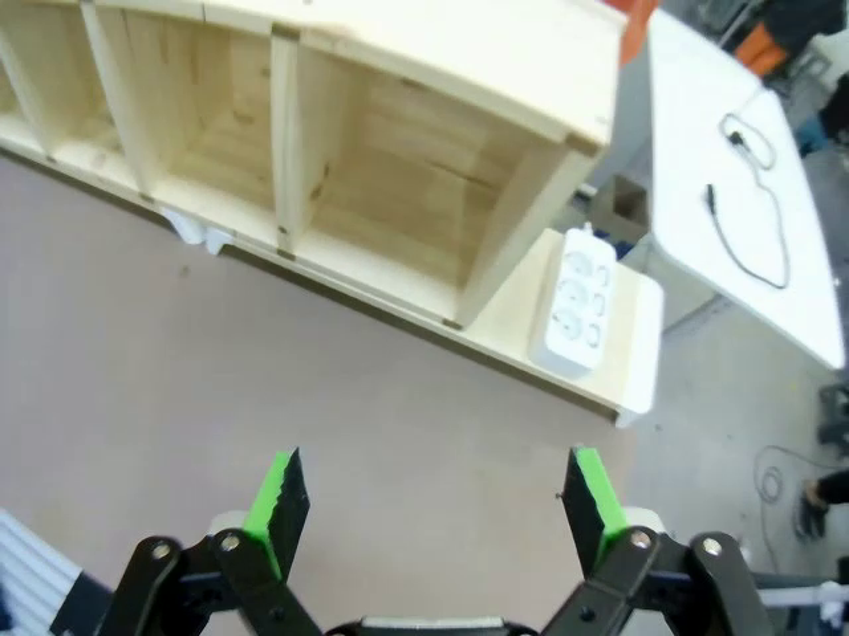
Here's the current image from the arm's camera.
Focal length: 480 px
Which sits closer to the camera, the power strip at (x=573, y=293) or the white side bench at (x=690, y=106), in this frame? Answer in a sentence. For the power strip at (x=573, y=293) versus the white side bench at (x=690, y=106), closer to the camera is the power strip.
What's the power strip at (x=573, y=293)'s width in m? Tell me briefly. For the power strip at (x=573, y=293), the width is 0.084 meters.
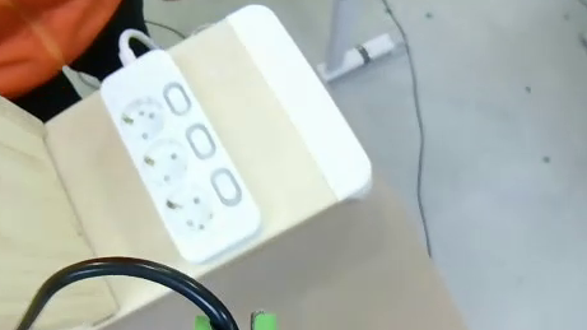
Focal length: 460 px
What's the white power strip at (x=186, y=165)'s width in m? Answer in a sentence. For the white power strip at (x=186, y=165), the width is 0.067 meters.
